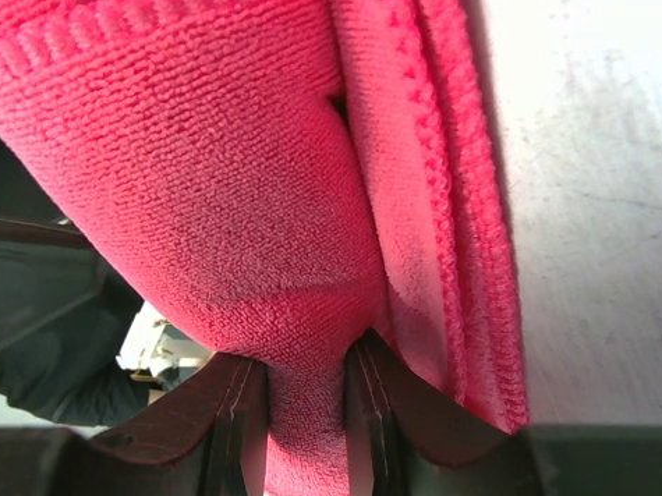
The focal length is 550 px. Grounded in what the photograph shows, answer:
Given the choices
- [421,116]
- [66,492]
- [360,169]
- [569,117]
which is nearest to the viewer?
[66,492]

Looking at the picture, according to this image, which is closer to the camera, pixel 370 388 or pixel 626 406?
pixel 626 406

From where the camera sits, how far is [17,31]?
0.073 meters

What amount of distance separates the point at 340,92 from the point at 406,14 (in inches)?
0.93

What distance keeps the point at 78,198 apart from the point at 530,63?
0.071 m

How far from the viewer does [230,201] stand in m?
0.094

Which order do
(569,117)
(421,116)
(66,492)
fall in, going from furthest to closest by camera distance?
(421,116), (569,117), (66,492)

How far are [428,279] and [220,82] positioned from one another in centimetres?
5.0

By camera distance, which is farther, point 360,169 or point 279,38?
point 360,169

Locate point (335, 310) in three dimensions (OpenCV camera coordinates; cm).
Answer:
(0.1, 1.3, 11.3)

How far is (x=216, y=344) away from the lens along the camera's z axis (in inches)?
4.42

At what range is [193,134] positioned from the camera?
0.281 feet

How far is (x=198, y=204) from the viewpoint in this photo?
0.093 metres

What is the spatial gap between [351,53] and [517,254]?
0.041 m

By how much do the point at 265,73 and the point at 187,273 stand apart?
0.039 meters

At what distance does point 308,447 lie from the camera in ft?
0.425

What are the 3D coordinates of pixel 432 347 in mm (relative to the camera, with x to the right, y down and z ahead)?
(21, 21, 113)

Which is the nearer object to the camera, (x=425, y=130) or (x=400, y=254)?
(x=425, y=130)

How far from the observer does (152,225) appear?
93mm

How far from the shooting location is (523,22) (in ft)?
0.203

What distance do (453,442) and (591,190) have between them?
35 millimetres

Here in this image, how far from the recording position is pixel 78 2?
7.4cm

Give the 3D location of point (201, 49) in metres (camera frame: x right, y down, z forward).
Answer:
(-0.019, -0.029, 0.079)
